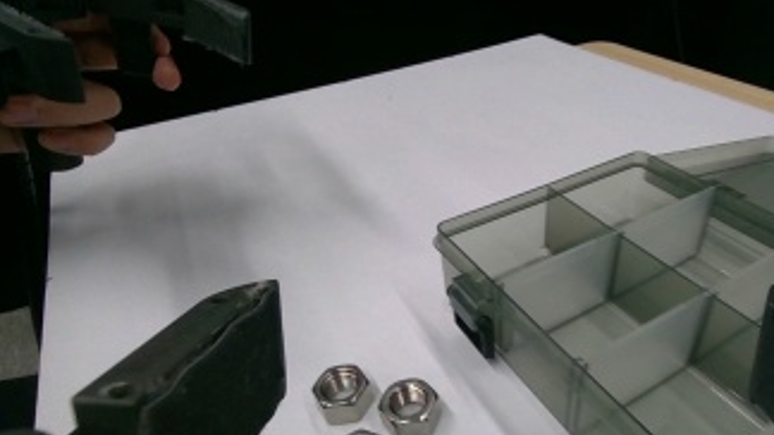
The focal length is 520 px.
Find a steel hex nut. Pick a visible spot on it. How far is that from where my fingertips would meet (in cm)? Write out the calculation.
Where the fingertips would meet: at (506, 293), depth ≈ 11.2 cm
Steel hex nut: at (345, 388), depth ≈ 21.5 cm
Forward = object depth − fingertip depth = 21.5 − 11.2 = 10.3 cm
Right of the fingertips ≈ -5.8 cm
Down from the fingertips ≈ 4.6 cm
Straight-line distance = √(forward² + right² + down²) = √(10.3² + (-5.8)² + 4.6²) = 12.7 cm
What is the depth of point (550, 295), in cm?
22.0
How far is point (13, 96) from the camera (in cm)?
24.0
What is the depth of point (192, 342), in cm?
6.7
